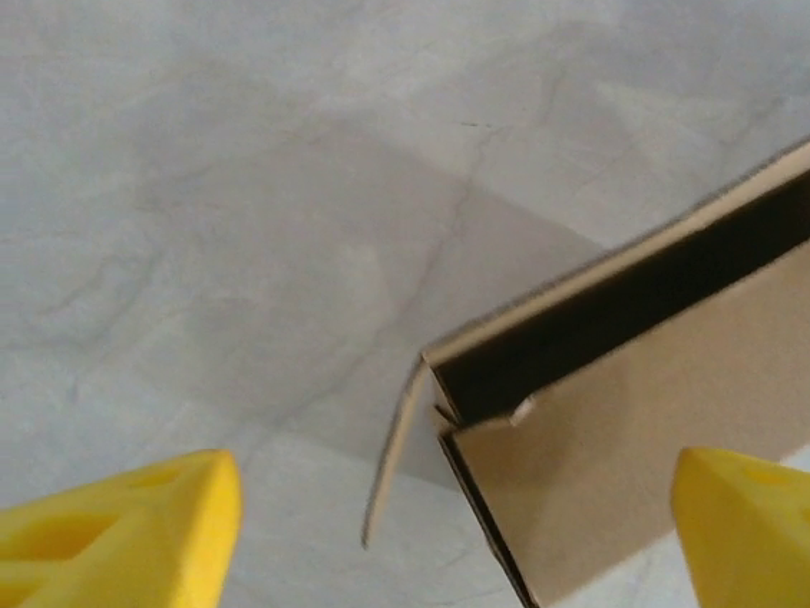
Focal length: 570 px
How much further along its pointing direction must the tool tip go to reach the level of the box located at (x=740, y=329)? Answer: 6.1cm
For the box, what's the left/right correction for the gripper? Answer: 7.8cm to the right
